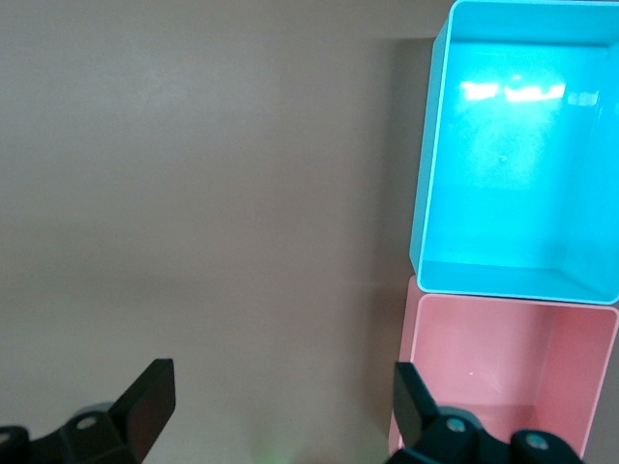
distance from camera to the blue bin at (441, 97)? Roughly is fine. Answer in a sentence. The camera is separated from the blue bin at (441, 97) by 16 inches.
Tell me how far into the scene the spot at pixel (137, 128) sits, measured from the camera. Roughly is fine. Answer in a sentence. The depth of the spot at pixel (137, 128) is 21 inches.
Give me the range from the camera to the spot at pixel (274, 116). Roughly is fine. Answer in a sentence. From the look of it, the spot at pixel (274, 116) is 20 inches from the camera.
